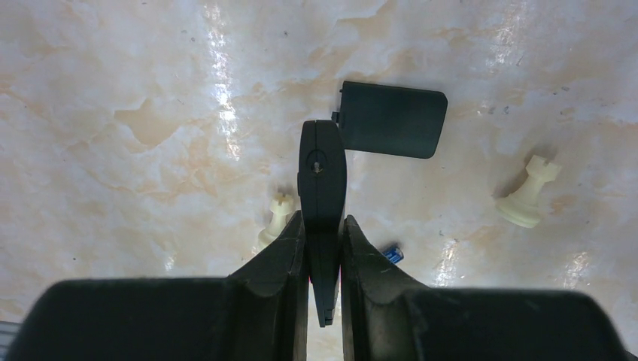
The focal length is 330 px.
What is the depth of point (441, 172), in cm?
19.6
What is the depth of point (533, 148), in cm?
18.0
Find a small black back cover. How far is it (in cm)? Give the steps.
Pixel: (390, 116)
Edges: (334, 112), (442, 126)
Span in pixels = sqrt((442 - 334)**2 + (126 - 112)**2) = 109 px
Actual span ~ 5.9 cm
Distance from the camera = focal length * actual span / span in pixels = 330 * 5.9 / 109 = 17.9 cm
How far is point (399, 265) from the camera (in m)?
0.238
